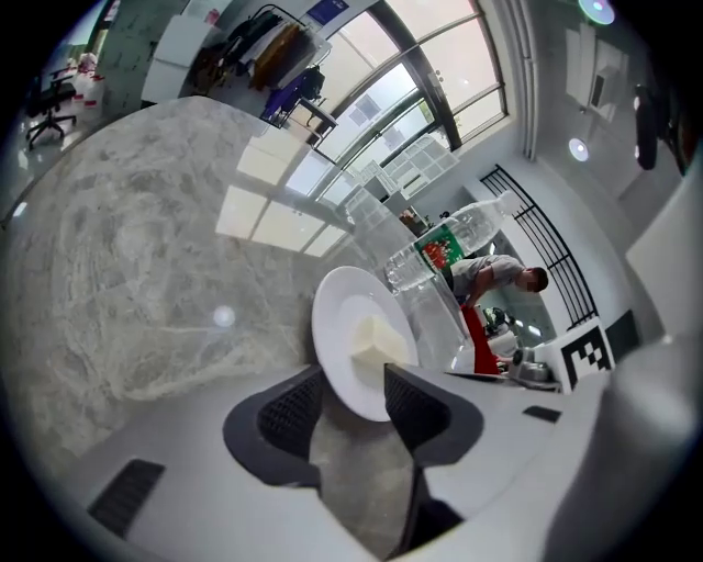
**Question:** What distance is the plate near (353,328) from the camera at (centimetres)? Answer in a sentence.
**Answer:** The plate near (353,328) sits about 15.3 centimetres away.

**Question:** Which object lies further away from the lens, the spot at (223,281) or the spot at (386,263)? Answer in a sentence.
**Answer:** The spot at (386,263) is deeper.

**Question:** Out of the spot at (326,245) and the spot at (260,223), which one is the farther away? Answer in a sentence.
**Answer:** The spot at (326,245) lies farther out.

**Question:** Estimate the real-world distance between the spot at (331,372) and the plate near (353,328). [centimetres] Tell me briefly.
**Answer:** Just about 5.3 centimetres.

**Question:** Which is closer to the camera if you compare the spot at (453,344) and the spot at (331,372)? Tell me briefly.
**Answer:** Going with the spot at (331,372).

